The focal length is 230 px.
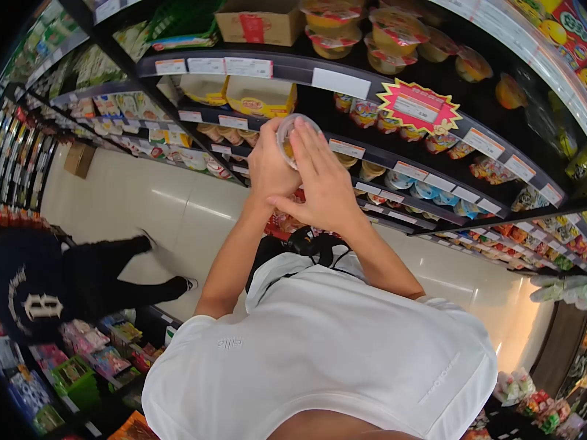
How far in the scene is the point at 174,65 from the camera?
0.35m

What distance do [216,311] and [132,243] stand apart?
47.04 inches

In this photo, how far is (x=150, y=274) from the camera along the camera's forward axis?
1.23 metres

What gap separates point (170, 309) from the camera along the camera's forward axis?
131.6 cm

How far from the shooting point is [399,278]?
364 mm

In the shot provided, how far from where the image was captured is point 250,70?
1.113ft

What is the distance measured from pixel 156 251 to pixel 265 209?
1381 mm

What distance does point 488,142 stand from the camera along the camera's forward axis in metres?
0.28

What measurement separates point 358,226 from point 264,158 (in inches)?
6.68

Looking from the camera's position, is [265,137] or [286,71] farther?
[286,71]

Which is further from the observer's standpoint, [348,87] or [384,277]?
[384,277]

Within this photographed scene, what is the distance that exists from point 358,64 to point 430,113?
0.15 meters

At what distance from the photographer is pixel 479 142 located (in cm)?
29.4

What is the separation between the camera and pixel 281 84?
0.59 m

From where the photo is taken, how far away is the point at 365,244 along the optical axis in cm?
34.2

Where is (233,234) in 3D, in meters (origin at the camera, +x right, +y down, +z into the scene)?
(-0.098, 0.024, 0.360)

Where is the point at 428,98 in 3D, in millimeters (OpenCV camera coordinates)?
(215, -199, 278)

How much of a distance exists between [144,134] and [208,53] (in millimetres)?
991

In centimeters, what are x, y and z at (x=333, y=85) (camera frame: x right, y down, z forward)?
(6.3, -22.5, 32.2)

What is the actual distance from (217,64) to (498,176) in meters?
0.77
